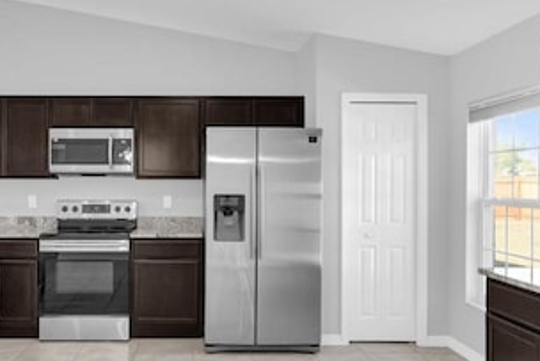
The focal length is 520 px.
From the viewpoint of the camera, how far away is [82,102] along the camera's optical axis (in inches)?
189

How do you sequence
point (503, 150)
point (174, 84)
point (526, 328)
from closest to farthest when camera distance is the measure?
point (526, 328)
point (503, 150)
point (174, 84)

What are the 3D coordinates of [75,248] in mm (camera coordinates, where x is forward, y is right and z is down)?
(4358, -1723, 597)

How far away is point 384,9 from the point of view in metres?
3.92

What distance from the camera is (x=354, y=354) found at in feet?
14.3

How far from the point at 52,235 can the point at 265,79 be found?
2578 millimetres

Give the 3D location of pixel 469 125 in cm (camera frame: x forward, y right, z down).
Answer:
(447, 157, -44)

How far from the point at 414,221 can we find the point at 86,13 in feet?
12.2

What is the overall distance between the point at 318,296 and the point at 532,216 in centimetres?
165

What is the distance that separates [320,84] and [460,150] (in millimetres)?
1271

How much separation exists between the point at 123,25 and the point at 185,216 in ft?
6.66

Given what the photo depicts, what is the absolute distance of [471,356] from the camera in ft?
14.3

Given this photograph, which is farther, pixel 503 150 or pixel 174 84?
pixel 174 84

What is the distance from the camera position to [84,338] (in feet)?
14.4

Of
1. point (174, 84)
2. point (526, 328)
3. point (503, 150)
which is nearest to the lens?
point (526, 328)

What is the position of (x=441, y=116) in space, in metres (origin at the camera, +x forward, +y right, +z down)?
(4.73, 1.44, -0.55)

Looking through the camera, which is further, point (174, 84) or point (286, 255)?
point (174, 84)

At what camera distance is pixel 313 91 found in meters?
4.68

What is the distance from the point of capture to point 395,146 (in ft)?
15.5

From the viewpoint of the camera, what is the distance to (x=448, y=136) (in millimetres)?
4717

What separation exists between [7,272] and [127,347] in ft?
4.25

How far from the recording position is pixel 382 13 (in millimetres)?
3993

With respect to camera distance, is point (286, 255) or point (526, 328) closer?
point (526, 328)
